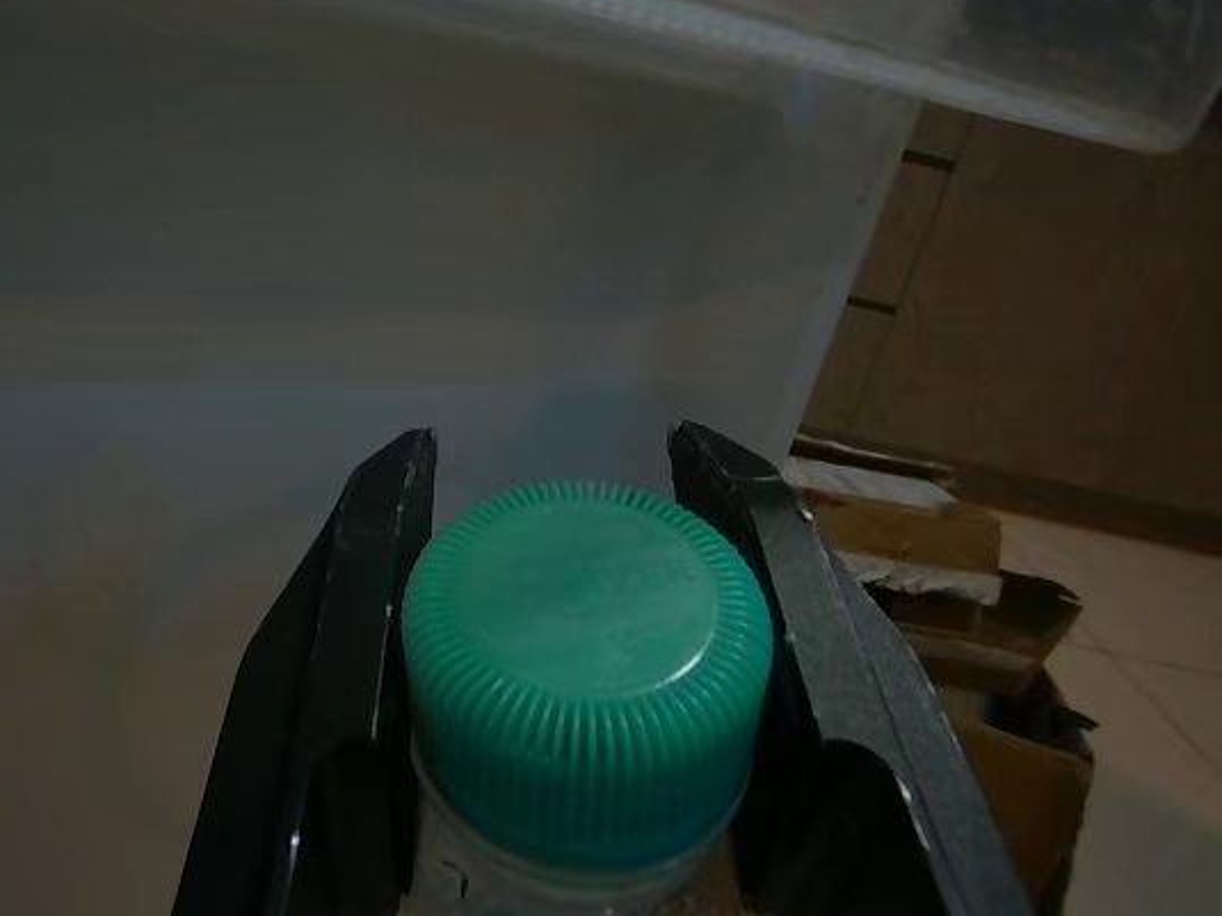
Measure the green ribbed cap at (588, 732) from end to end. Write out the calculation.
Actual size ≈ 2.9 cm
Edges: (588, 483), (588, 869)
Size in the image = 869 - 483 = 386 px
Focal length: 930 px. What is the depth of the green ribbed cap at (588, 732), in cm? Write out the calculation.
Depth = focal length · actual size / size in the image = 930 · 2.9 / 386 = 7.0 cm
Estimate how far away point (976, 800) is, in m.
0.06
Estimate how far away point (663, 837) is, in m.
0.06
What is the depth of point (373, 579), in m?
0.08
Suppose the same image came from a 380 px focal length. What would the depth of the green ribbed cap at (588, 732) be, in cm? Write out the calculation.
Depth = focal length · actual size / size in the image = 380 · 2.9 / 386 = 2.9 cm
